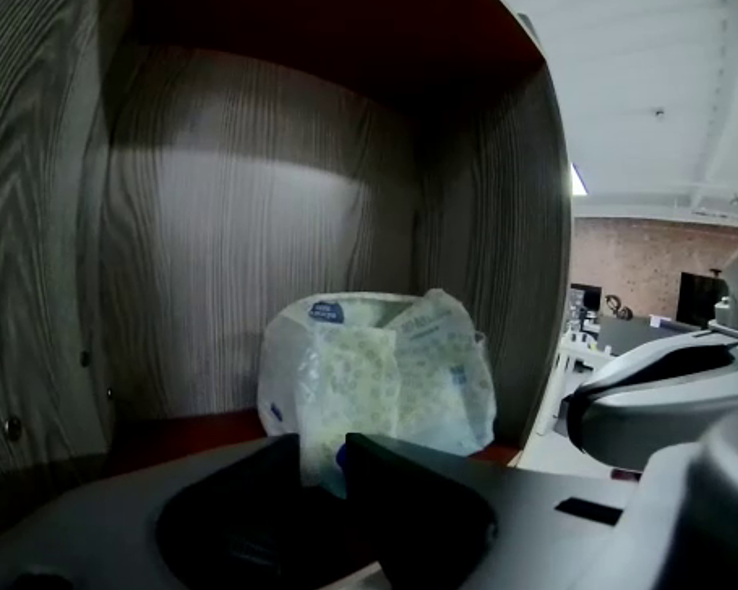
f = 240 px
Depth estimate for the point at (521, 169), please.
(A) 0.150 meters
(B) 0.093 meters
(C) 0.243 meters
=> (A) 0.150 meters
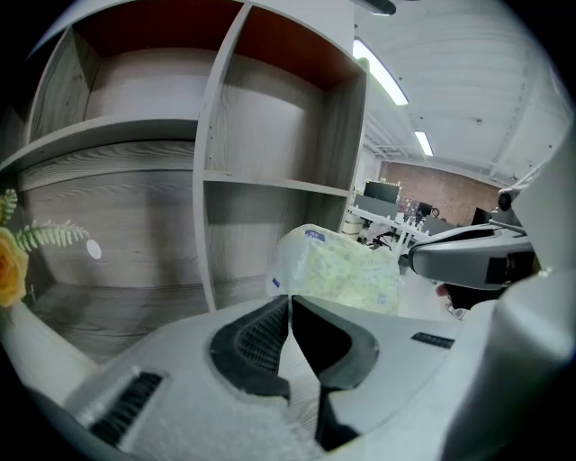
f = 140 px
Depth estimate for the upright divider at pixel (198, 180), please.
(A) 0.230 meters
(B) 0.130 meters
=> (B) 0.130 meters
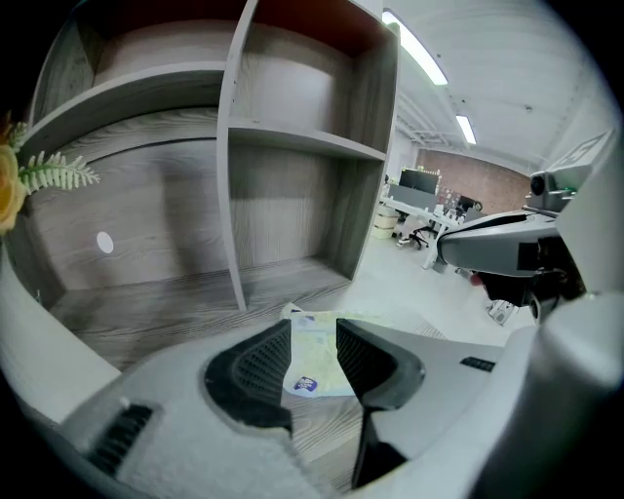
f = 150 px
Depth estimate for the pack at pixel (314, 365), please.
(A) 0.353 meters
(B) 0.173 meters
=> (B) 0.173 meters
